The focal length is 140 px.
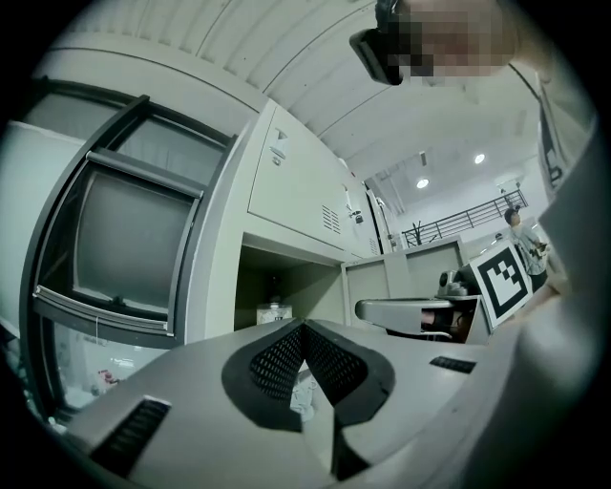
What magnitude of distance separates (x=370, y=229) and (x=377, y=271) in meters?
0.333

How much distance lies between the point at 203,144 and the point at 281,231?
139.0cm

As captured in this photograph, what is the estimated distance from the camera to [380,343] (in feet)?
0.207

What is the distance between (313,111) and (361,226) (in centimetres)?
136.3

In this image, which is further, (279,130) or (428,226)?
(428,226)

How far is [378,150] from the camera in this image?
134.8 centimetres

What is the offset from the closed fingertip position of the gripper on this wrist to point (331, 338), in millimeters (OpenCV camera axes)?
(7, 0, -38)

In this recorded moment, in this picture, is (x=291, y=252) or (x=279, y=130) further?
(x=279, y=130)

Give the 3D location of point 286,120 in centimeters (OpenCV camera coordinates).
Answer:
(-5.5, -37.1, 35.1)

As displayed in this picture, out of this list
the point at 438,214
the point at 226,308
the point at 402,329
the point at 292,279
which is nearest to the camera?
the point at 402,329

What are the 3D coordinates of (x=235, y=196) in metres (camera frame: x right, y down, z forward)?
(-0.095, -0.066, 0.179)

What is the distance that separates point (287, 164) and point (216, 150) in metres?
1.244

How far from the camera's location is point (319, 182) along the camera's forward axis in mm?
361

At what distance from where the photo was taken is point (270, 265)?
467mm

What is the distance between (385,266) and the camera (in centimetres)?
27.2

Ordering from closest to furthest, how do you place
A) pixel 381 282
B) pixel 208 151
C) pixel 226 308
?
pixel 226 308, pixel 381 282, pixel 208 151

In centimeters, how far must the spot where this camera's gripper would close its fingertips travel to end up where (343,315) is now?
24.8

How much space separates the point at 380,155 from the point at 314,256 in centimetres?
168.3

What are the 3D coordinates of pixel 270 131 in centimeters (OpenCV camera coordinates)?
(-8.0, -26.2, 27.7)

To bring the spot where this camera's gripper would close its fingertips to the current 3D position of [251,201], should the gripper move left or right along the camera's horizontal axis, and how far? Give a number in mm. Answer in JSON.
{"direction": "left", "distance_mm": 85}

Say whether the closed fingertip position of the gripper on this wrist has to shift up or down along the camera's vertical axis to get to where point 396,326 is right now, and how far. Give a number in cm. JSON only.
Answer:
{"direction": "down", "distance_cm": 2.2}

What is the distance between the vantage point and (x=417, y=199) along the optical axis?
4.924 meters

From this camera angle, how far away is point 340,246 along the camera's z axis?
34.1 centimetres

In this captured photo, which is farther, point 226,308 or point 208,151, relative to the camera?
point 208,151

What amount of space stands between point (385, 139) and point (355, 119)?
0.412 meters

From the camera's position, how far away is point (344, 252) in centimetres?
34.6

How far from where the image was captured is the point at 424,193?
179.96 inches
